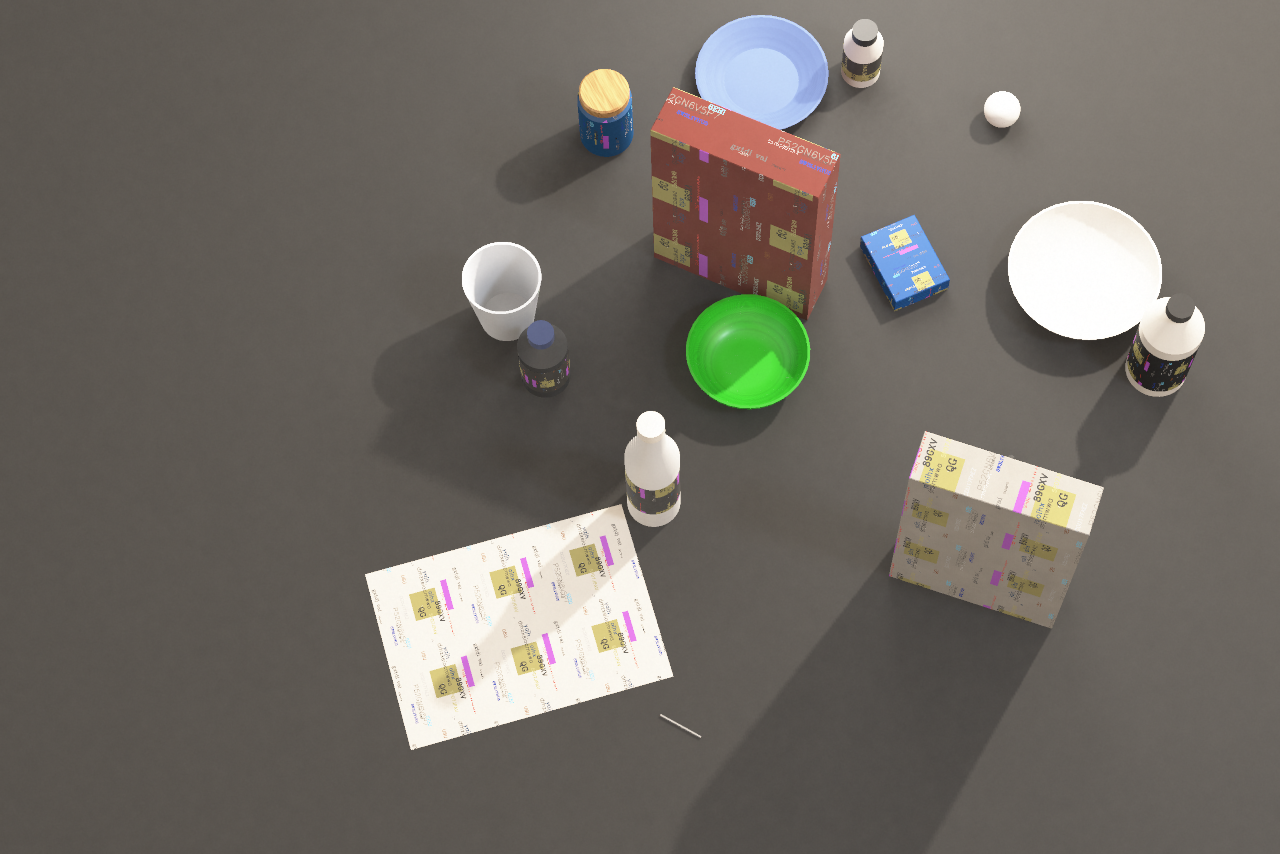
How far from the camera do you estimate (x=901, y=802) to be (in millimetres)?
2906

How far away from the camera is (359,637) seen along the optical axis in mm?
2987

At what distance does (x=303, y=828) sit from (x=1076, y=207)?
1129 millimetres

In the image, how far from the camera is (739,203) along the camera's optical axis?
2.93 metres

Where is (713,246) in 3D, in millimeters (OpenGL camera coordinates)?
(83, 204, -3056)

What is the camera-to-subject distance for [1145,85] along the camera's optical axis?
3230mm

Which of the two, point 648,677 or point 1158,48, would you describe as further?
point 1158,48

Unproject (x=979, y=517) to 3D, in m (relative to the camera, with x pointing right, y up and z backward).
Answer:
(0.346, -0.092, -2.753)

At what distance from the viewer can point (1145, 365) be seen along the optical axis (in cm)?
301.9

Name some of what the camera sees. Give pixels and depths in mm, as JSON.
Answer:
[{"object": "ball", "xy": [1002, 109], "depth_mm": 3176}, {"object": "bowl", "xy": [747, 351], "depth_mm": 3104}]

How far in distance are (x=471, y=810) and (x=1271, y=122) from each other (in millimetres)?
1247

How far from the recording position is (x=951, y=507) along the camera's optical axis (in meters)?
2.75

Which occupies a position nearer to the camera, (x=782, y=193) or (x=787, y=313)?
(x=782, y=193)

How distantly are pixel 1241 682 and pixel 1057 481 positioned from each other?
40.0 centimetres

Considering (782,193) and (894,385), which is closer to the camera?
(782,193)

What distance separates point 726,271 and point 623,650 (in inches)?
18.01

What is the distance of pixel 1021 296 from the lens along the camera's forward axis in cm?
310.1

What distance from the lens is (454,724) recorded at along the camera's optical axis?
294.8 centimetres
